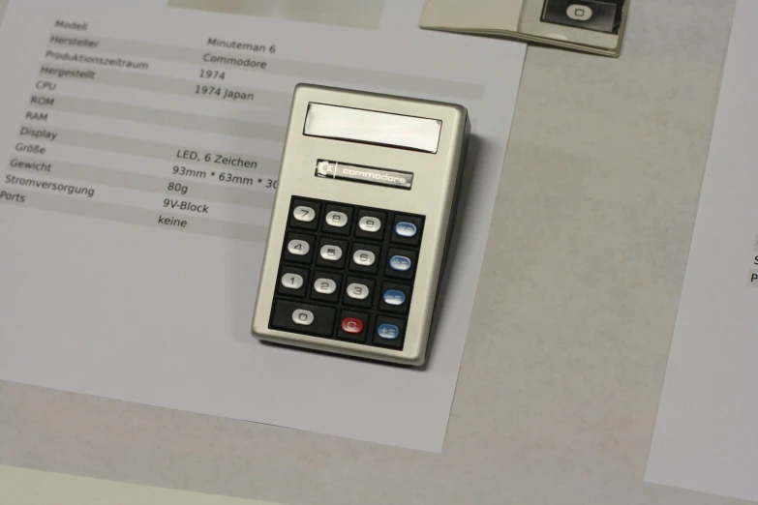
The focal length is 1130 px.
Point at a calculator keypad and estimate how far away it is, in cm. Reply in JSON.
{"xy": [347, 272], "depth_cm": 39.4}
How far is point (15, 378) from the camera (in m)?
0.413
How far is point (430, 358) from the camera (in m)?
0.405
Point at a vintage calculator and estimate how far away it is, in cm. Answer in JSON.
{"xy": [361, 223], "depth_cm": 39.5}
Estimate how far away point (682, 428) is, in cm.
39.7
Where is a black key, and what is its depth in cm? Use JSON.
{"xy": [303, 318], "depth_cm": 39.5}
